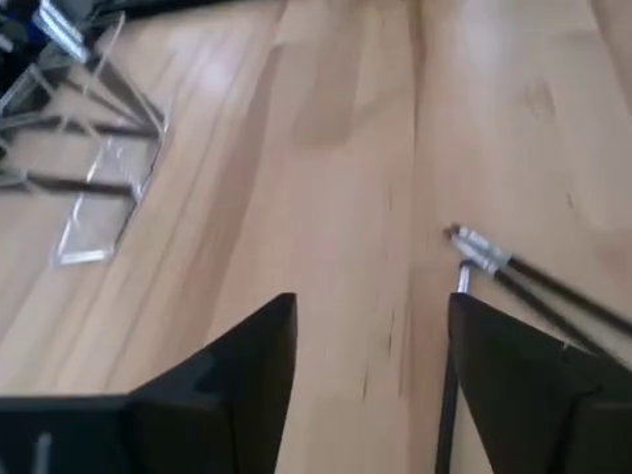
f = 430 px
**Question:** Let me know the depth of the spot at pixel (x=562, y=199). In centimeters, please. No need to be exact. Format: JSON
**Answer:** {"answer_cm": 23}

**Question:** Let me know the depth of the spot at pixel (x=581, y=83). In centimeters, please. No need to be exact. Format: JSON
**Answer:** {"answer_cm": 28}

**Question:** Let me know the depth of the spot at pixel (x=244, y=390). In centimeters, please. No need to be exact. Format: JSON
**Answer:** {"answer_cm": 6}

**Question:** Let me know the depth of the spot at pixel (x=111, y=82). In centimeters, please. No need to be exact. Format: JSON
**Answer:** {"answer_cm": 34}

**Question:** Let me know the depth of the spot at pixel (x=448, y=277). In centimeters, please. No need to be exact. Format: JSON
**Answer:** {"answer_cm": 23}

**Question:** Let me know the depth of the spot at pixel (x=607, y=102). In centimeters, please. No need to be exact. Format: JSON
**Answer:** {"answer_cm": 27}

